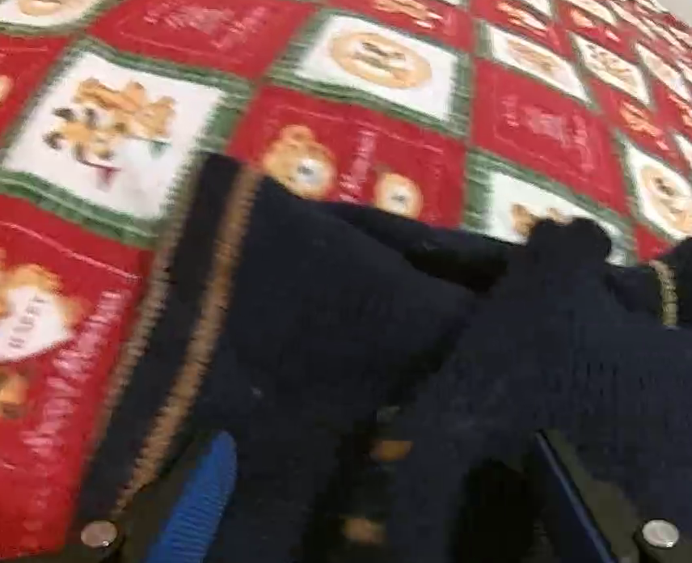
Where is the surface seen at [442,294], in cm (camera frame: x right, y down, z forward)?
(2.9, 0.4, 15.0)

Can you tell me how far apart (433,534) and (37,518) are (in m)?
0.10

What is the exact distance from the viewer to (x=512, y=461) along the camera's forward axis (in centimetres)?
11.9

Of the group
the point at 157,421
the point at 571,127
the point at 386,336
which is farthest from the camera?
the point at 571,127

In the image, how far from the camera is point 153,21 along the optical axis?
22.5 cm

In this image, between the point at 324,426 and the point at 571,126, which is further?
the point at 571,126

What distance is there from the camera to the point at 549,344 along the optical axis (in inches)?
5.59

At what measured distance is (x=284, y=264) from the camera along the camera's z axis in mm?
142

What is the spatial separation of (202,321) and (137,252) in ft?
0.16

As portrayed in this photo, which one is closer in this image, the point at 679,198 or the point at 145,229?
the point at 145,229

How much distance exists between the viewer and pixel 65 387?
12.5 centimetres

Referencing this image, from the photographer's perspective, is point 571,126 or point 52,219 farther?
point 571,126

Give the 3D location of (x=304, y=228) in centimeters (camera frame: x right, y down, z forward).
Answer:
(-1.2, -1.6, 14.7)

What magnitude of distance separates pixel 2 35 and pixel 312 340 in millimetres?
239

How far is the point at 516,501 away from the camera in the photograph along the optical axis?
113mm

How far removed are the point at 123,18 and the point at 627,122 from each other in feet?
1.12

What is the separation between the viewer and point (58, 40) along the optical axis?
0.20m

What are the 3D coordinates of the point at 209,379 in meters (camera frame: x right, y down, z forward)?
(-0.035, 0.025, 0.123)

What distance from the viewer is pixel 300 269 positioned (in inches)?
5.60

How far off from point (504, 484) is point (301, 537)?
2.09 inches

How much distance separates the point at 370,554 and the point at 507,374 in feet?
0.21

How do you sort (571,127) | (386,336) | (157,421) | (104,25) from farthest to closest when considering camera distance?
(571,127)
(104,25)
(386,336)
(157,421)

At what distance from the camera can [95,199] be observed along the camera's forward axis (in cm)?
16.4
